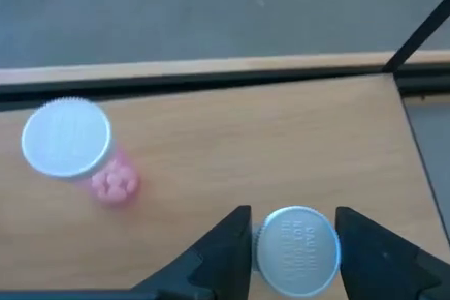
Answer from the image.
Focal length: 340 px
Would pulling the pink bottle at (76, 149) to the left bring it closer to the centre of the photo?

no

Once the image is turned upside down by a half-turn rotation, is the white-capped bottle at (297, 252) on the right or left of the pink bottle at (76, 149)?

left

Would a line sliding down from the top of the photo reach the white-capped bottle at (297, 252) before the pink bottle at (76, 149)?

no

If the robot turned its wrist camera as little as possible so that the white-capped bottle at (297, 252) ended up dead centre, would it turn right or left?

right

